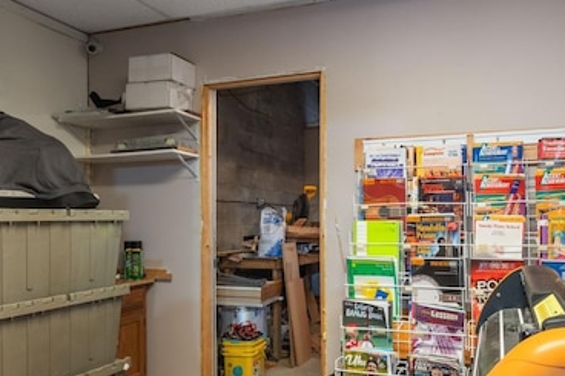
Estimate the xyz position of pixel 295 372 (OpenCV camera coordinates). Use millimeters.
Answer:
(111, 1516, 3571)

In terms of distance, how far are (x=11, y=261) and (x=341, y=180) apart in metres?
1.73

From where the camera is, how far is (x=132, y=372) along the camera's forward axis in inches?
124

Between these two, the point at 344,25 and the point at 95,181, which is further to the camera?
the point at 95,181

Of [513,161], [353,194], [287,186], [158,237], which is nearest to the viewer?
[513,161]

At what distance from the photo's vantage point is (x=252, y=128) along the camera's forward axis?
14.5ft

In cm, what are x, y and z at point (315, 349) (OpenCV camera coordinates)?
(32, 154, 413)

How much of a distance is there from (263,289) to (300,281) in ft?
2.09

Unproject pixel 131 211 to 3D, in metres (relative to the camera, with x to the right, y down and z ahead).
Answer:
(-1.07, 0.18, 3.45)

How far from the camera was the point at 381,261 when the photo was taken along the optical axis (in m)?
2.33

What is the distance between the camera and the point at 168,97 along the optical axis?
3091 millimetres

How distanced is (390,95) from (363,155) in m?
0.39

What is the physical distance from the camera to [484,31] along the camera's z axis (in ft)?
8.16

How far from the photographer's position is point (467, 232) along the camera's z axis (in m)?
2.33

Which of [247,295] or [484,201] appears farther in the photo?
[247,295]

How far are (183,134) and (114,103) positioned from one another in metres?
0.50

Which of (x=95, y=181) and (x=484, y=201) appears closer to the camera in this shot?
(x=484, y=201)

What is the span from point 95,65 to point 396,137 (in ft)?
7.74

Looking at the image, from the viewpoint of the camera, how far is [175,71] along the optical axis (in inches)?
124

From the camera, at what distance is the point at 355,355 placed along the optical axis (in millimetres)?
2212

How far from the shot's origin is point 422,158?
250cm

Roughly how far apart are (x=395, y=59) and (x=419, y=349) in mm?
1674

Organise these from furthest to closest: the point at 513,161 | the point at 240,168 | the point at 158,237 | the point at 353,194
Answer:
the point at 240,168
the point at 158,237
the point at 353,194
the point at 513,161
